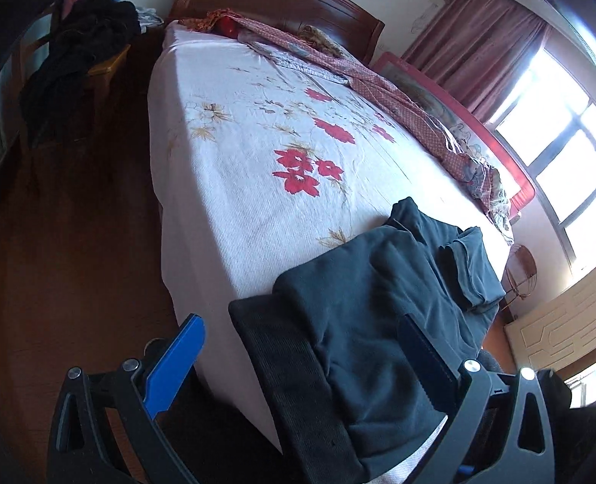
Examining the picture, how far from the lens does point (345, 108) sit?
62.4 centimetres

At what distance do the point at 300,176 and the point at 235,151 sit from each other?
0.281 feet

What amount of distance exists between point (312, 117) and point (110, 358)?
81.9 centimetres

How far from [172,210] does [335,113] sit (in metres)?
0.493

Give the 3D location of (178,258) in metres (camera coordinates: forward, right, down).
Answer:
(0.222, -0.124, 0.016)

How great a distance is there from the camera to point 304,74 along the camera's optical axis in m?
0.744

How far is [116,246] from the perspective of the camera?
632 mm

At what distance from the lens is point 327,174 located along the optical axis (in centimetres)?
31.9

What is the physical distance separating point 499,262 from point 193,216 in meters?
0.979

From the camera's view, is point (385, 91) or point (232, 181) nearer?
point (232, 181)

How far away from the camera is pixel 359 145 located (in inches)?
18.56

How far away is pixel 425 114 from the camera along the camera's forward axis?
92.9 centimetres

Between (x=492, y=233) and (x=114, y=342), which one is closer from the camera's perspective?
(x=114, y=342)

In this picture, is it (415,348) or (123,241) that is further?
(123,241)

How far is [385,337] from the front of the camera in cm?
16.6

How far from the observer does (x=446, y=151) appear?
0.847 m

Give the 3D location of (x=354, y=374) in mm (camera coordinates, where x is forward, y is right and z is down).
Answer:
(133, 37, 87)

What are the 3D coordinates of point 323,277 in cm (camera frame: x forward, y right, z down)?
(16.8, 1.8, 2.6)

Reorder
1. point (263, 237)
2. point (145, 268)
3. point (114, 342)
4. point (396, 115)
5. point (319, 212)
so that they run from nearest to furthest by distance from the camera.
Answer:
point (263, 237) → point (319, 212) → point (114, 342) → point (145, 268) → point (396, 115)

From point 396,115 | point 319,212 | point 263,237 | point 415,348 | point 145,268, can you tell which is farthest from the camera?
point 396,115

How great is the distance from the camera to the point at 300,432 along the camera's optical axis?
98 mm

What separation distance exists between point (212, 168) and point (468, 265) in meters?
0.416

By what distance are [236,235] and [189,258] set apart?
50 mm
